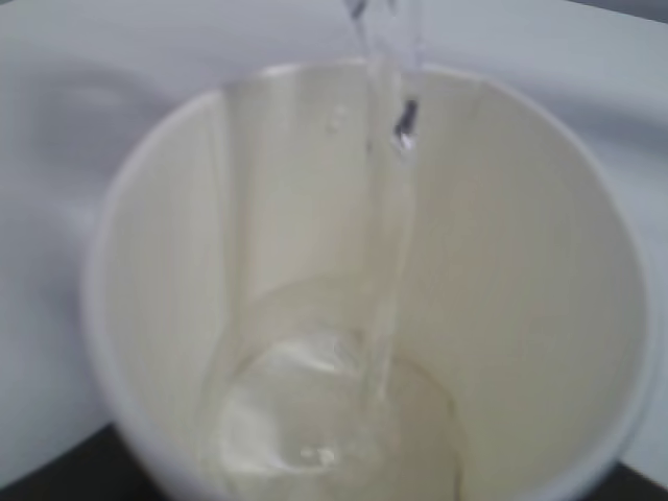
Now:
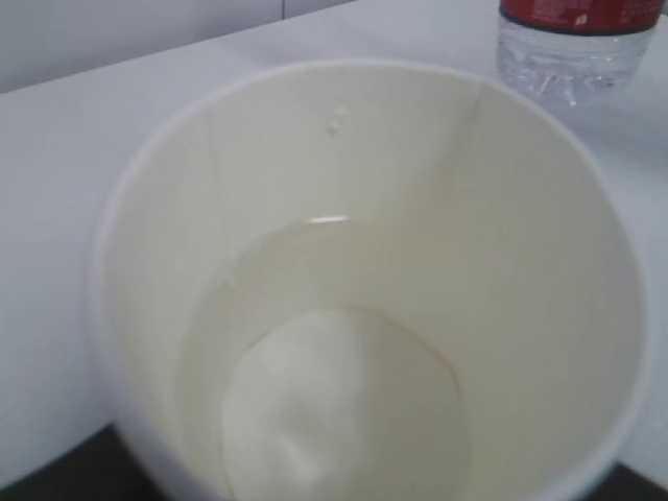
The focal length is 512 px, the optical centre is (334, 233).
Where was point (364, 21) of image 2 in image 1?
[39, 16]
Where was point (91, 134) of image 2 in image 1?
out of view
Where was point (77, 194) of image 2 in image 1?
out of view
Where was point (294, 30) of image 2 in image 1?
out of view
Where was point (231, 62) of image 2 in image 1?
out of view
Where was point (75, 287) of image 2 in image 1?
out of view
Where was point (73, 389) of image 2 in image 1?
out of view
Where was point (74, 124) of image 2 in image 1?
out of view
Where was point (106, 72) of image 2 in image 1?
out of view
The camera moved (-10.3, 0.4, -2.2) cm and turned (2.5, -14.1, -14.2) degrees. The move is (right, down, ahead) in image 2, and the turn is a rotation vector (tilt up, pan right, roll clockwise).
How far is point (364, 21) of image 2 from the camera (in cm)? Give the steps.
Match in image 1: (39, 16)
Lens distortion: small
With the camera's turn undone = (39, 16) rotated by (-2.5, 14.1, 14.2) degrees = (242, 15)
Parallax in x = 242 - 364 = -122 px
Pixels from centre = 242 - 334 = -92 px
Depth = (focal length * move right - pixels from centre * move ahead) / parallax = (512 * (-10.3) - (-92) * (-2.2)) / (-122) = (-5273.6 - 202.4) / (-122) = -5476 / (-122) = 44.9 cm
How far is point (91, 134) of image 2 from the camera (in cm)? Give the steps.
Match in image 1: out of view, so can't triangulate
Depth ~ 27.6 cm
